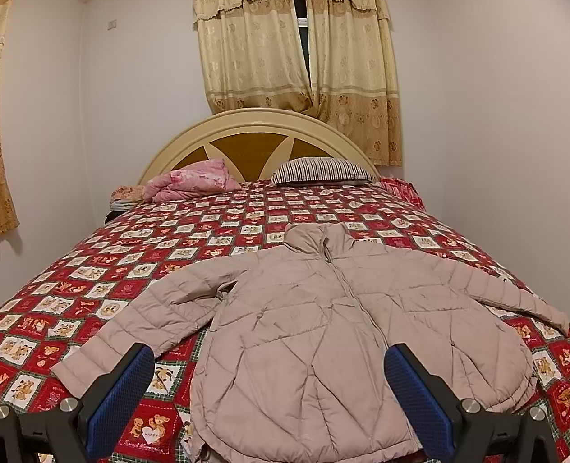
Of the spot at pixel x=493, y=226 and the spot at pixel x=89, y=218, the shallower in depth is the spot at pixel x=493, y=226.
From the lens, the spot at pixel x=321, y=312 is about 0.43 m away.
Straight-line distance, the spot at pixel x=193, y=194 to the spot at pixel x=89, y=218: 1.29 m.
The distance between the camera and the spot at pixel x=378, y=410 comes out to 0.25 m.
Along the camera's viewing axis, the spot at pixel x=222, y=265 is 0.61 m out.
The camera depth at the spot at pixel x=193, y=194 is 1.60 m.
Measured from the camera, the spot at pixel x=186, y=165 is 2.00 m away.
